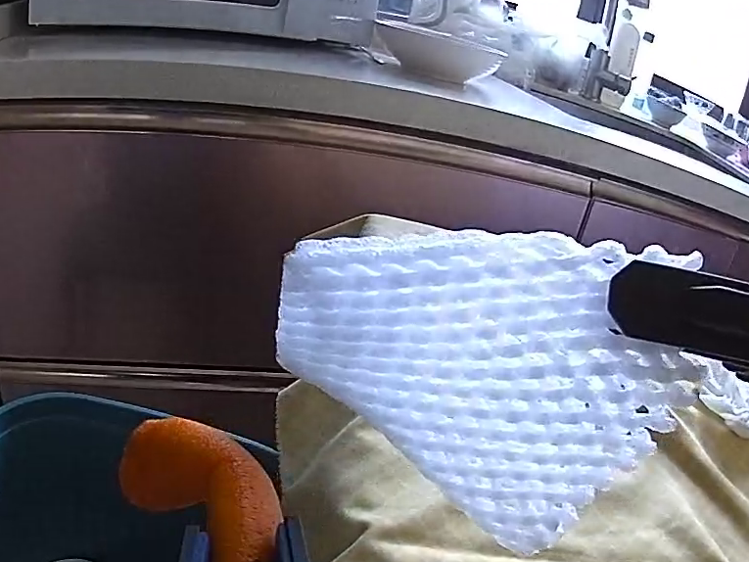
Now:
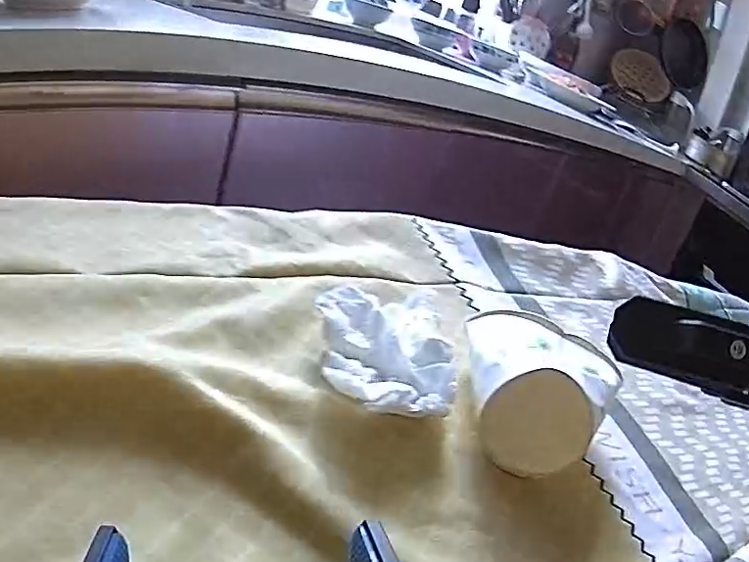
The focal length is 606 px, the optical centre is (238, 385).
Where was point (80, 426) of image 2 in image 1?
hidden
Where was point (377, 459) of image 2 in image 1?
[727, 457]
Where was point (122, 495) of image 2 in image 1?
hidden
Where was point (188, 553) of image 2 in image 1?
[649, 478]
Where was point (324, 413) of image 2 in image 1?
[701, 422]
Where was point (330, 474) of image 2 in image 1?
[709, 455]
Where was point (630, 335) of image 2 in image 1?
moved
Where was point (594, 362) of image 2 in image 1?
out of view
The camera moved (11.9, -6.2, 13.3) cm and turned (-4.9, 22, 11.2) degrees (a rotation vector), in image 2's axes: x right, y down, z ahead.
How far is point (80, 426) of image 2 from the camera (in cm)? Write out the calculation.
In image 1: hidden, so can't triangulate
Depth by eye ≈ 21.2 cm
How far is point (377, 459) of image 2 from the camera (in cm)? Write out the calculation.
In image 1: (727, 457)
Lens distortion: too large to triangulate
Depth by eye ≈ 23.7 cm
